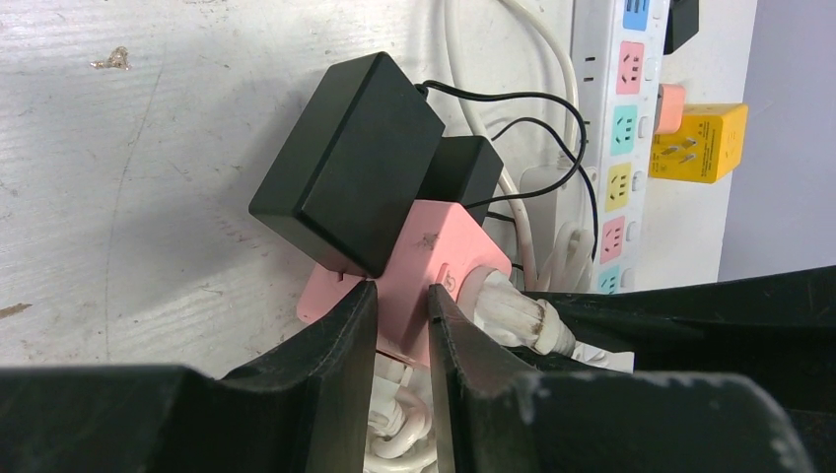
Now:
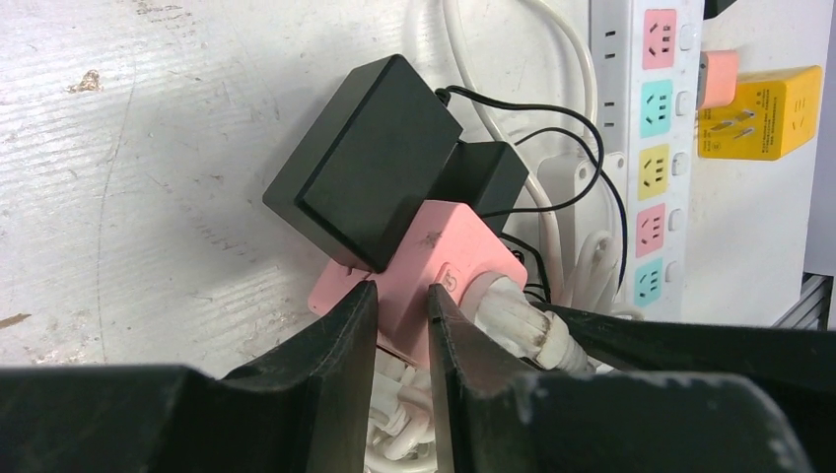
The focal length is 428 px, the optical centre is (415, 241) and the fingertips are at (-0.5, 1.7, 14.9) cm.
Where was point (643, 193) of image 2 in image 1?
[609, 206]
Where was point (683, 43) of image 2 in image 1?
[647, 74]
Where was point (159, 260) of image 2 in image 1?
[172, 250]
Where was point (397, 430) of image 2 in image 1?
[395, 429]
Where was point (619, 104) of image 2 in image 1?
[595, 124]
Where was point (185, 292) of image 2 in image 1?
[196, 284]
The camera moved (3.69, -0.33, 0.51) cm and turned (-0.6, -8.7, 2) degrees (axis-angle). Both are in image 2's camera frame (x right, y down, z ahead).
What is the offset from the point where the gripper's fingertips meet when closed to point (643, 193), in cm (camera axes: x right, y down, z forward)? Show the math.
Same point in image 1: (609, 206)
Lens distortion: small
Corrected for the turn = (609, 206) rotated by (0.6, 8.7, -2) degrees = (692, 190)
Disparity in x = 692 - 643 = 49 px
Pixels from centre = 692 - 415 = 277 px
Depth = (focal length · move right - pixels from centre · move ahead) / disparity = (428 · 3.69 - 277 · 0.51) / 49 = (1579.32 - 141.27) / 49 = 1438.05 / 49 = 29.3 cm
Right of the camera = (x - centre x) · depth / focal length = (643 - 415) · 29.3 / 428 = 15.6 cm
Down from the camera = (y - centre y) · depth / focal length = (193 - 241) · 29.3 / 428 = -3.3 cm
Offset = (right, down, depth) - fingertips = (15.6, -3.3, 29.3) - (-0.5, 1.7, 14.9) = (16.1, -5.0, 14.4) cm
If I closed now, would that point be between the fingertips? no
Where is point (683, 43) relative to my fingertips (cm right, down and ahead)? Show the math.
Same point in image 1: (647, 74)
Lens distortion: small
Corrected for the turn = (647, 74) rotated by (0.6, 8.7, -2) degrees = (734, 41)
Disparity in x = 734 - 683 = 51 px
Pixels from centre = 734 - 415 = 319 px
Depth = (focal length · move right - pixels from centre · move ahead) / disparity = (428 · 3.69 - 319 · 0.51) / 51 = (1579.32 - 162.69) / 51 = 1416.63 / 51 = 27.8 cm
Right of the camera ≈ 17.7 cm
Down from the camera ≈ -13.1 cm
Offset = (right, down, depth) - fingertips = (17.7, -13.1, 27.8) - (-0.5, 1.7, 14.9) = (18.2, -14.8, 12.9) cm
If I closed now, would that point be between the fingertips? no
